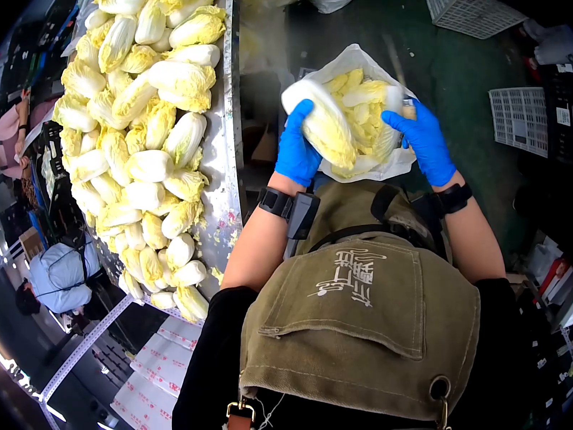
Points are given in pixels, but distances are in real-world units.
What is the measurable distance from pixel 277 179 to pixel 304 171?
1.75 inches

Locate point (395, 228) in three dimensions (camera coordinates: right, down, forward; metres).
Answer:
(0.175, 0.021, 0.322)

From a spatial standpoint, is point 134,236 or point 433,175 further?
point 134,236

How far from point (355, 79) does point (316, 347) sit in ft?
1.965

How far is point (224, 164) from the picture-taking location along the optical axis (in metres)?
0.505

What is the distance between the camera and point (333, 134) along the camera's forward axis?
293mm

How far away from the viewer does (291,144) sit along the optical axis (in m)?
0.305

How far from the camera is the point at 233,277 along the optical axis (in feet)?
1.106

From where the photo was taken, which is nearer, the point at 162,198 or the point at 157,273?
the point at 162,198

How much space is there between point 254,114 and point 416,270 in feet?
2.445

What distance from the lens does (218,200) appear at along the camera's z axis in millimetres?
550

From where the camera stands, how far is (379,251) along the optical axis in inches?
8.90

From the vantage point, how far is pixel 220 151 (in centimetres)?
49.8

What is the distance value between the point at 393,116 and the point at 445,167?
4.19 inches

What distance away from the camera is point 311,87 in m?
0.273

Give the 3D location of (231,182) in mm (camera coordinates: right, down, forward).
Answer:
(-127, -76, 495)

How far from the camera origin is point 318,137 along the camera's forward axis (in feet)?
0.992

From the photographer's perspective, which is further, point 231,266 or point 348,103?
point 348,103

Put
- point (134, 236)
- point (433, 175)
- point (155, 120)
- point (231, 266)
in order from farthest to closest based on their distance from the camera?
point (134, 236)
point (155, 120)
point (231, 266)
point (433, 175)

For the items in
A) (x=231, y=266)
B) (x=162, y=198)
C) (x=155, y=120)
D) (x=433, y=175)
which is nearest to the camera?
(x=433, y=175)

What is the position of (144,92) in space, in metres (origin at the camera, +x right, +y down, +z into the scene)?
(-0.324, -0.278, 0.366)

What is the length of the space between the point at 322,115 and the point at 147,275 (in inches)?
25.57

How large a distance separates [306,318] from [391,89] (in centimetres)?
33.6
